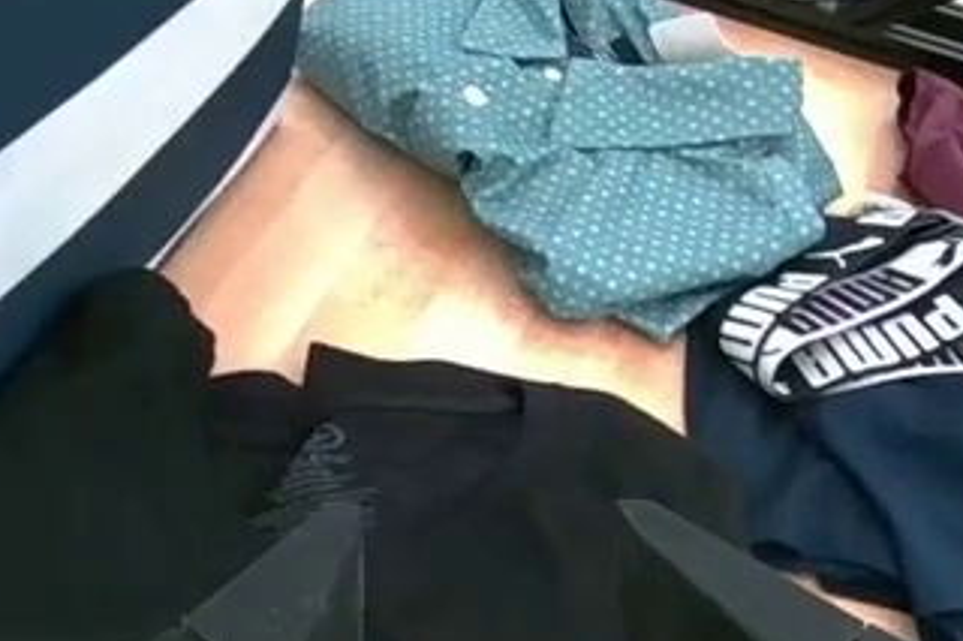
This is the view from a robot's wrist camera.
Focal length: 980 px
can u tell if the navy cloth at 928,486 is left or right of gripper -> right
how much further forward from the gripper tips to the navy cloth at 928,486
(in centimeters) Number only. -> 26.4
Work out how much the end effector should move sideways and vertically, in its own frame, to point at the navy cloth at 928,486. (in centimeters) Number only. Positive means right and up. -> (21.1, -12.8)
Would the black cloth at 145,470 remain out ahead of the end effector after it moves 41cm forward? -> nope
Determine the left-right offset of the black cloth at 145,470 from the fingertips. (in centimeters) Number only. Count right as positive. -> -9.6
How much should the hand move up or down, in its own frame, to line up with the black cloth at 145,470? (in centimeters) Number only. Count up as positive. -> -9.6
